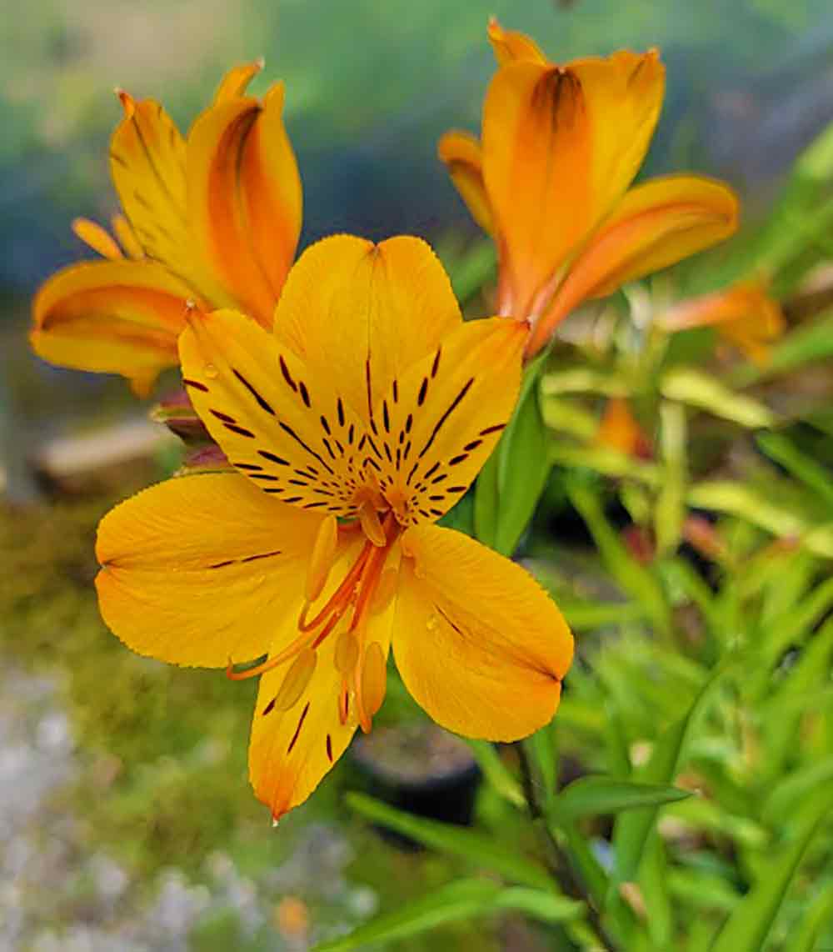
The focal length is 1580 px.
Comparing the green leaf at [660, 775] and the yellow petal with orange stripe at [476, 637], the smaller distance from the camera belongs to the yellow petal with orange stripe.
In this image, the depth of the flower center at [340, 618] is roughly 18.2 centimetres.
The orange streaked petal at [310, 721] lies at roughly 17.9 centimetres from the camera.
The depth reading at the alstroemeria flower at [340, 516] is 18.6 centimetres.
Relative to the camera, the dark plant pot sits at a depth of 46.1 centimetres.
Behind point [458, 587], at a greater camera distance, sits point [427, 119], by 41.2 centimetres.
